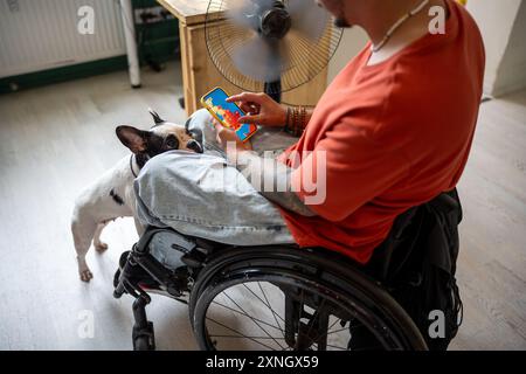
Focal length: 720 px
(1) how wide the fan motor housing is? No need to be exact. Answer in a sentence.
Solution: To grasp the fan motor housing, the gripper must open about 0.1 m.
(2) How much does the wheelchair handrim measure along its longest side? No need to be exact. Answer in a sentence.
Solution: The maximum extent of the wheelchair handrim is roughly 0.5 m.
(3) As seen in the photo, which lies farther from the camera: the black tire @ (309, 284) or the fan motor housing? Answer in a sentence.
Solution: In this photo, of the black tire @ (309, 284) and the fan motor housing, the more distant one is the fan motor housing.
